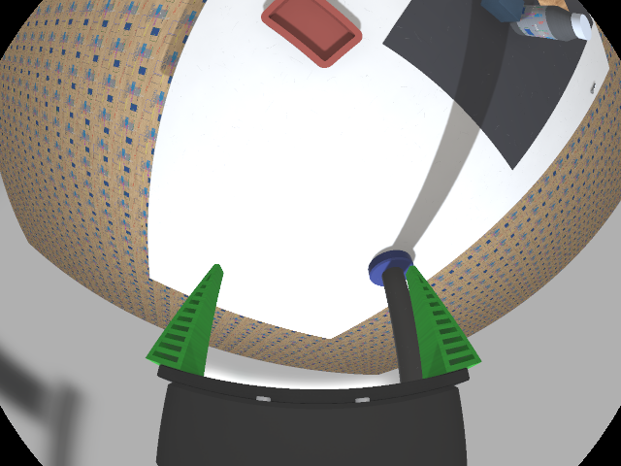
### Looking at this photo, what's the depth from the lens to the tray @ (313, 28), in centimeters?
About 16.0 cm

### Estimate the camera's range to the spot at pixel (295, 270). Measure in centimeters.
About 42.1 cm

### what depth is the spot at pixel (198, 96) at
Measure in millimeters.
About 209 mm

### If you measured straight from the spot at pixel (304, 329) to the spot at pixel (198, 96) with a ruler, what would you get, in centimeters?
About 61.9 cm

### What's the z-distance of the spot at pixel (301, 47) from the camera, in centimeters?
About 16.7 cm

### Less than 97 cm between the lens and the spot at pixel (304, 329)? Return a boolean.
True

